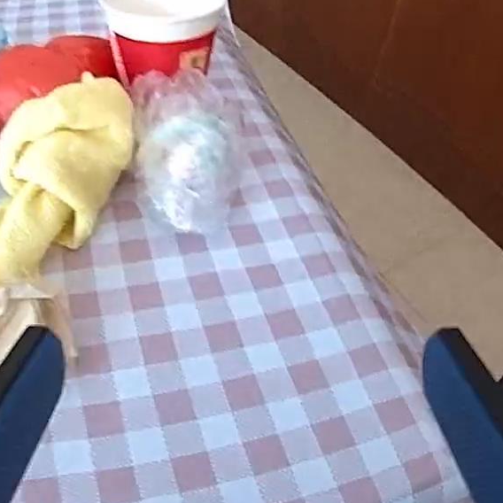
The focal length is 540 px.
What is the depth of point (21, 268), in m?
0.23
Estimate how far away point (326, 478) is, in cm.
18.5
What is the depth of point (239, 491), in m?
0.18
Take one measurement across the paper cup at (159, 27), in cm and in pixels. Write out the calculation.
True size: about 6.5 cm
Edge pixels: (110, 36), (220, 18)
Size in the image = sqrt((220 - 110)^2 + (36 - 18)^2) = 111 px
